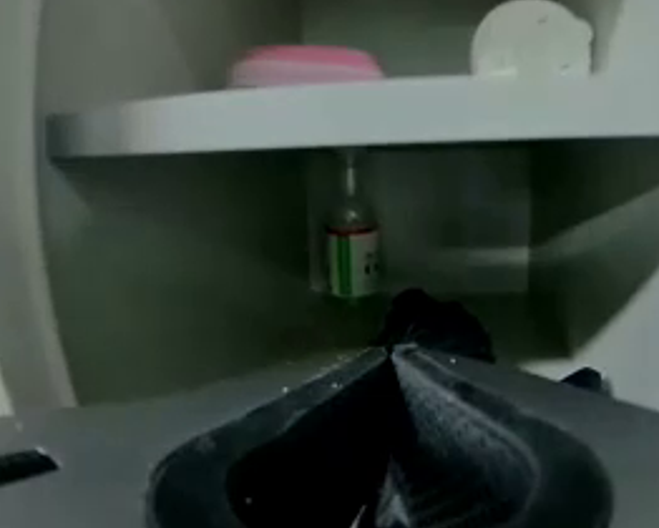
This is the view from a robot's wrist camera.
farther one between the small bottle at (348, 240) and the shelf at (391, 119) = the small bottle
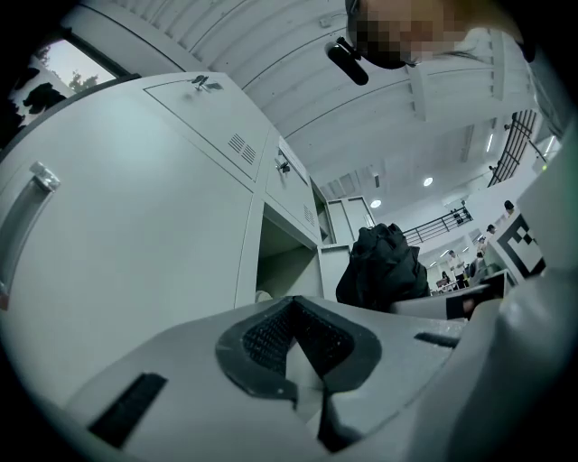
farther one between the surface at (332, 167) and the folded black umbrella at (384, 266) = the surface at (332, 167)
